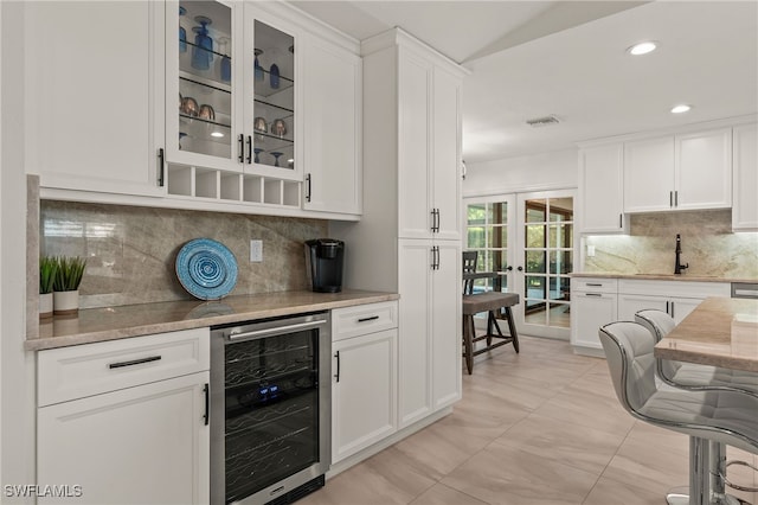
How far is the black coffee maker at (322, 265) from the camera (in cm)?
256.2
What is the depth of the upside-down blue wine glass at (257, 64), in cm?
222.7
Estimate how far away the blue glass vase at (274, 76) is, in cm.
230.1
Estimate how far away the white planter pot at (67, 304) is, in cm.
170.1
